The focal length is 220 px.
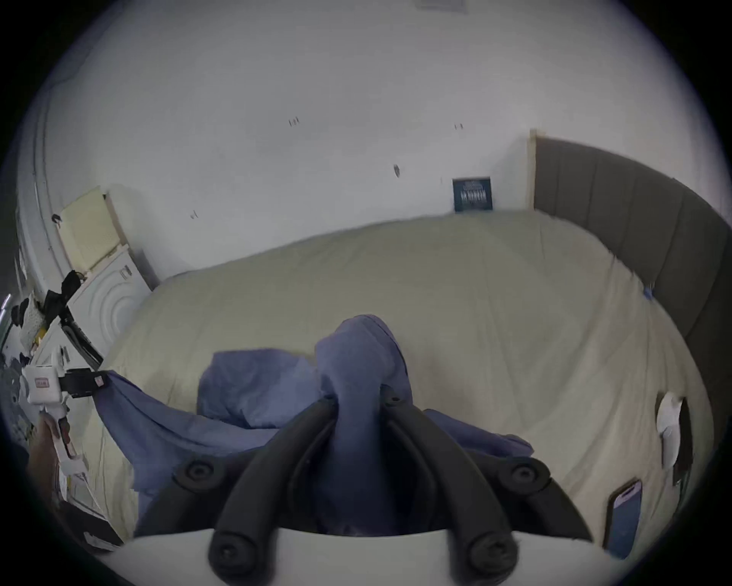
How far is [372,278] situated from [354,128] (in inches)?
22.98

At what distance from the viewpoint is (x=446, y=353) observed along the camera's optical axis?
307 mm

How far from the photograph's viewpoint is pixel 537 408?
19.7 centimetres

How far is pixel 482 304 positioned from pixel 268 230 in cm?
87.9

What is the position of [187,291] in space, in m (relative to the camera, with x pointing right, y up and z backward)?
(-0.773, 0.011, -0.731)

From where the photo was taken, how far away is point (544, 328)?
0.918ft

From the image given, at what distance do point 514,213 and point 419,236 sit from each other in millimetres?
424

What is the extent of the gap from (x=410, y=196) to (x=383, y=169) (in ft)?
0.498

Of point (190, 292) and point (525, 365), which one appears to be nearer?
point (525, 365)

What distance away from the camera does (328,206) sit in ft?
2.704

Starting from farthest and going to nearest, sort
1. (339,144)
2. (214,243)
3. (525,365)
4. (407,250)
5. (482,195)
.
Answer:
(214,243) → (482,195) → (339,144) → (407,250) → (525,365)

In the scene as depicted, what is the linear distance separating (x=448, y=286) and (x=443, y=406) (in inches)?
9.89

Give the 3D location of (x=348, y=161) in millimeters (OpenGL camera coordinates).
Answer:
(-67, 497, -719)

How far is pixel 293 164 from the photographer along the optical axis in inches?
28.15

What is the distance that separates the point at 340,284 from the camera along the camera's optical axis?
515 mm

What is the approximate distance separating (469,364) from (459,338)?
5.0cm

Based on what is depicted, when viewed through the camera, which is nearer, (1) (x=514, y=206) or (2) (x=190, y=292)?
(2) (x=190, y=292)

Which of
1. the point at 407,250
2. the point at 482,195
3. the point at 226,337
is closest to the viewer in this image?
the point at 226,337

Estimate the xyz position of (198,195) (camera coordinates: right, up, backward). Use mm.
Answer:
(-786, 461, -748)

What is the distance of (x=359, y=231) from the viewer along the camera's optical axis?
2.530 ft

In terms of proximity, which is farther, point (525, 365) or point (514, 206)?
point (514, 206)

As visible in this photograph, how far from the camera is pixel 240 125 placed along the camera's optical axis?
1.938 ft

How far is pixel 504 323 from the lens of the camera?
12.46 inches
